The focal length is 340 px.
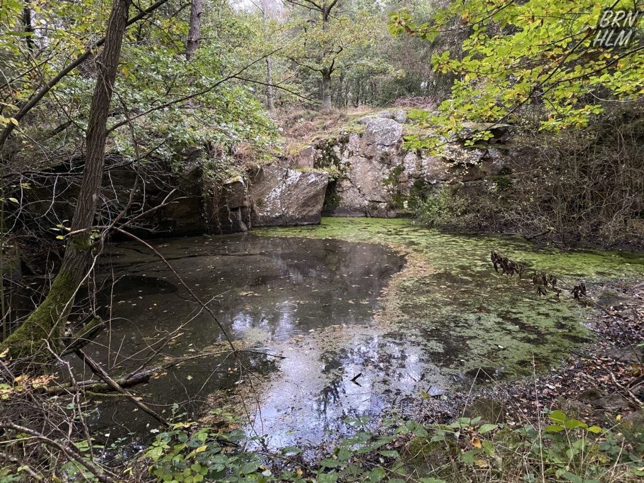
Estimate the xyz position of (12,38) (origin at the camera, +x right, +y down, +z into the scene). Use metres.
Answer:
(-2.50, -1.64, 2.71)

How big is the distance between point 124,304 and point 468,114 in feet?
16.4

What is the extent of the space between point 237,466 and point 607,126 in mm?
9361

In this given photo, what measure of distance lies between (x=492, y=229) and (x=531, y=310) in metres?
5.78

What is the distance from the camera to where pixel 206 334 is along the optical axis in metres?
3.87

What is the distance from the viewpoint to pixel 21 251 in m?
5.65

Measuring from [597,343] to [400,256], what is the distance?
3.95 meters

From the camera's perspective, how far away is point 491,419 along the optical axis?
2213 millimetres

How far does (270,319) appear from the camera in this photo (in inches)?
170

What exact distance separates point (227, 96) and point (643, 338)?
487 centimetres

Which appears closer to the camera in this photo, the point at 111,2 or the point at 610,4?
the point at 610,4

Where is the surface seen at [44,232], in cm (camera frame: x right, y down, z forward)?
(-526, -17, 637)

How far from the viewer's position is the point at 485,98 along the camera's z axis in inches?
133

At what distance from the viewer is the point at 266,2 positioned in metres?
18.4

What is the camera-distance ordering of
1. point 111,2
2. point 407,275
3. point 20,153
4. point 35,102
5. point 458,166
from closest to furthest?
1. point 35,102
2. point 111,2
3. point 20,153
4. point 407,275
5. point 458,166

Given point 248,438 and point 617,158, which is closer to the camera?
point 248,438

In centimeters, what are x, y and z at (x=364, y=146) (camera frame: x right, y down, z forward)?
(161, -362, 1277)

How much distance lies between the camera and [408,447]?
6.36 feet

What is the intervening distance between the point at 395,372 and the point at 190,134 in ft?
14.3

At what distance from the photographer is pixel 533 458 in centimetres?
134

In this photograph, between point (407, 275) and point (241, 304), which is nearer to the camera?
point (241, 304)

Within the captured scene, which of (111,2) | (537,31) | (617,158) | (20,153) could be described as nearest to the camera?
(537,31)

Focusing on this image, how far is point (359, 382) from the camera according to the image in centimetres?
293
